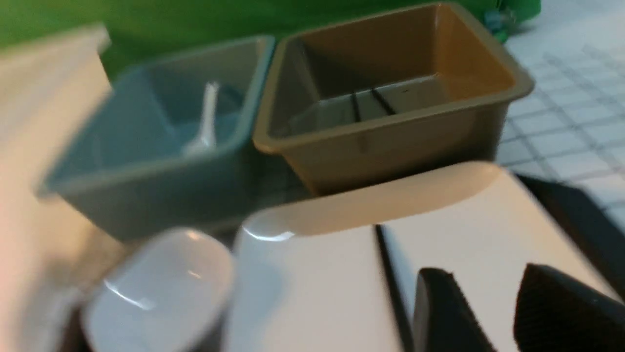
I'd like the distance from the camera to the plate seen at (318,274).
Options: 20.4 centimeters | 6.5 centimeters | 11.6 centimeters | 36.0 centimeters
36.0 centimeters
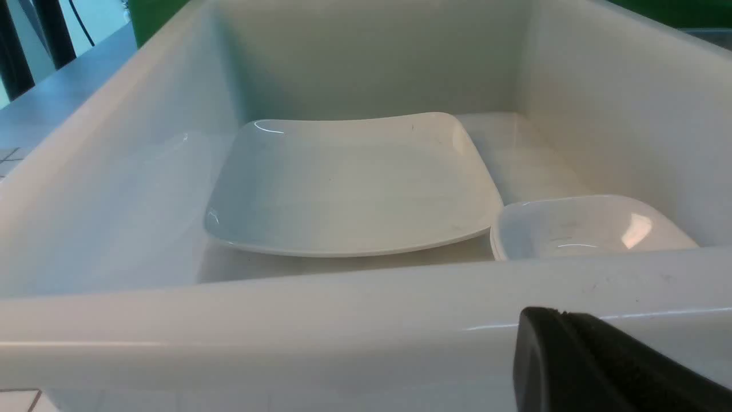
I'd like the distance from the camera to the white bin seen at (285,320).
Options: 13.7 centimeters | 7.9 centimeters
13.7 centimeters
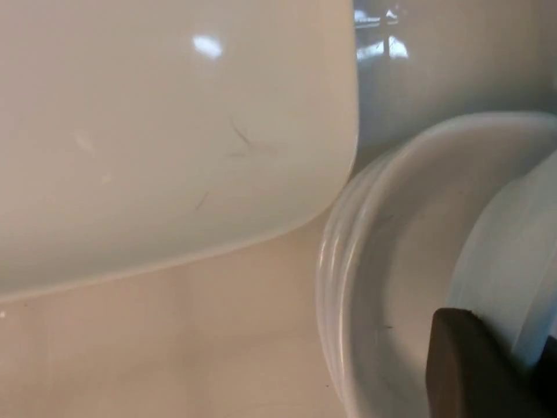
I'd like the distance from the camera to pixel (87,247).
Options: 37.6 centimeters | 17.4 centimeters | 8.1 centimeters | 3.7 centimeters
17.4 centimeters
